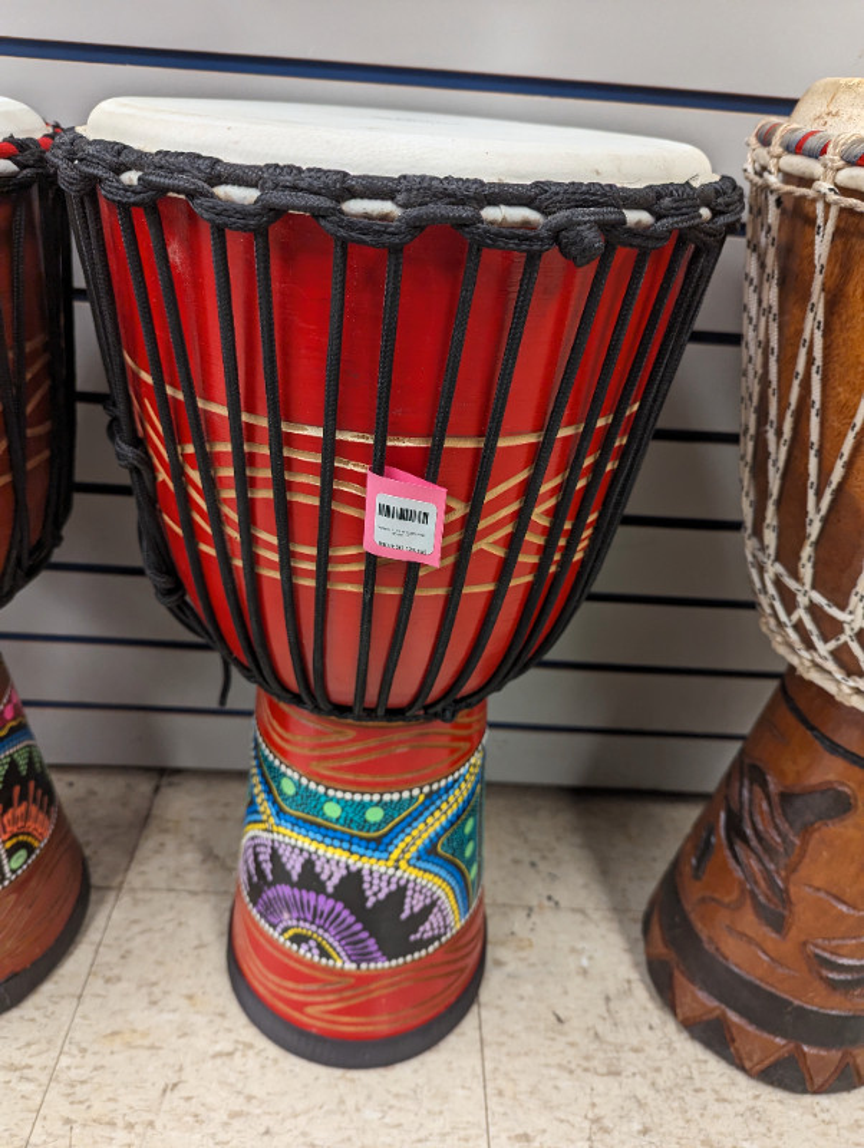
From where the picture was taken, the white drumhead @ column 391, row 141 is about 565 mm away.
The distance from the camera to the point at column 521, row 495 is 669 mm.
The photo places the carved wooden drum @ column 378, row 480 at a depth of 619 mm.
